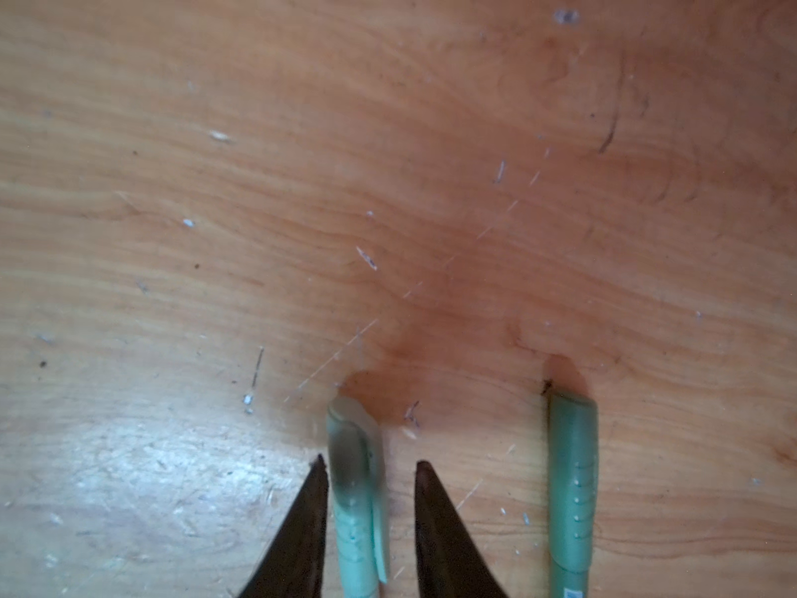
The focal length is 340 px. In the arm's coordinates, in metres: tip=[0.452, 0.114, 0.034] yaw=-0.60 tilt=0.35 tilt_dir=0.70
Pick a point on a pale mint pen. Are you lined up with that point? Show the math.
Pale mint pen: pixel (353, 466)
Where the gripper would land: (366, 471)
Offset right in the image ≈ -0.004 m
Offset up in the image ≈ 0.002 m
Image right, in the arm's axes = (cos(yaw), sin(yaw)) = (cos(-0.60), sin(-0.60)) = (0.825, -0.565)
Image up, in the arm's axes = (-sin(yaw), cos(yaw)) = (0.565, 0.825)
Move = offset right × image right + offset up × image up = -0.004 × (0.825, -0.565) + 0.002 × (0.565, 0.825) = (-0.002, 0.004) m
Target = tip + move = (0.452, 0.114) + (-0.002, 0.004) = (0.450, 0.118) m
Length of the move = √((-0.002)² + 0.004²) = 0.004 m
Lined up (within 0.02 m)? 0.004 < 0.02, so yes
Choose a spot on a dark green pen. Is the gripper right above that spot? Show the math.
Dark green pen: pixel (572, 466)
Where the gripper would land: (366, 471)
Offset right in the image ≈ 0.067 m
Offset up in the image ≈ -0.005 m
Image right, in the arm's axes = (cos(yaw), sin(yaw)) = (cos(-0.60), sin(-0.60)) = (0.825, -0.565)
Image up, in the arm's axes = (-sin(yaw), cos(yaw)) = (0.565, 0.825)
Move = offset right × image right + offset up × image up = 0.067 × (0.825, -0.565) + (-0.005) × (0.565, 0.825) = (0.052, -0.042) m
Target = tip + move = (0.452, 0.114) + (0.052, -0.042) = (0.504, 0.072) m
Length of the move = √(0.052² + (-0.042)²) = 0.067 m
Lined up (within 0.02 m)? 0.067 ≥ 0.02, so no
